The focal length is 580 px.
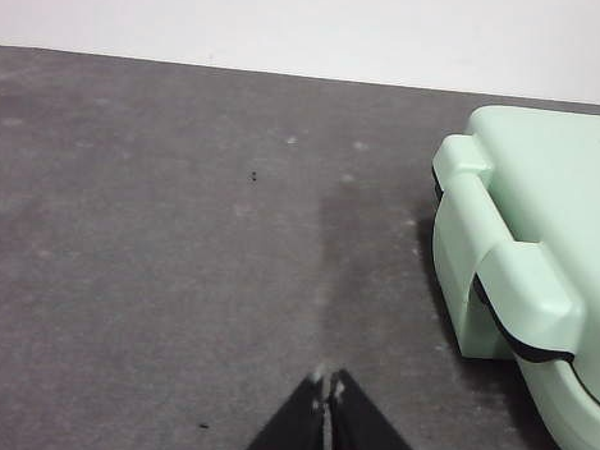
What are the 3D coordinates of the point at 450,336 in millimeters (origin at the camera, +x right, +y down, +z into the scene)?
(84, 62, 316)

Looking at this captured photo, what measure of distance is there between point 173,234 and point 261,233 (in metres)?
0.057

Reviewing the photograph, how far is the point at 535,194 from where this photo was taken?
0.917 ft

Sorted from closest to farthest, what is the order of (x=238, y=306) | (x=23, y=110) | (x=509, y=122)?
(x=238, y=306)
(x=509, y=122)
(x=23, y=110)

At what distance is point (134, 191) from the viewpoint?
428mm

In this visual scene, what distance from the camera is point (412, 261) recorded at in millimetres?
379

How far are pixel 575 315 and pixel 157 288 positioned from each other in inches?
8.65

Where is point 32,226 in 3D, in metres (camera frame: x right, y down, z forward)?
(-0.168, 0.002, 0.377)

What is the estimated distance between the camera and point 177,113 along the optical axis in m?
0.568

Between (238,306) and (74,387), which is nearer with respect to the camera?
(74,387)

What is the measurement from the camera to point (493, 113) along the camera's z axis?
1.229 ft

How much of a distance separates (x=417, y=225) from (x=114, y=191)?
220 mm

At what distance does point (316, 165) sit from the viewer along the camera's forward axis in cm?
49.4

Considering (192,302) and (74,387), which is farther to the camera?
(192,302)

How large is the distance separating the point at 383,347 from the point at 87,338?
0.151 metres

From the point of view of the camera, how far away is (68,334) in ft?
0.972

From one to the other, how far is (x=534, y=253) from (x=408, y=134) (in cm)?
34.4

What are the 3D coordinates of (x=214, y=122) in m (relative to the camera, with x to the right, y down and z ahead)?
(-0.080, -0.097, 0.557)

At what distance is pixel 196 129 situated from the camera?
537 mm

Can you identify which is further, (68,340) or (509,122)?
(509,122)

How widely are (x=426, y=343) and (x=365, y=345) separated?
3.5 centimetres

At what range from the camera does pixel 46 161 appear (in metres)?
0.455

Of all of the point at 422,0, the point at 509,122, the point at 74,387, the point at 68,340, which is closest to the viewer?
the point at 74,387
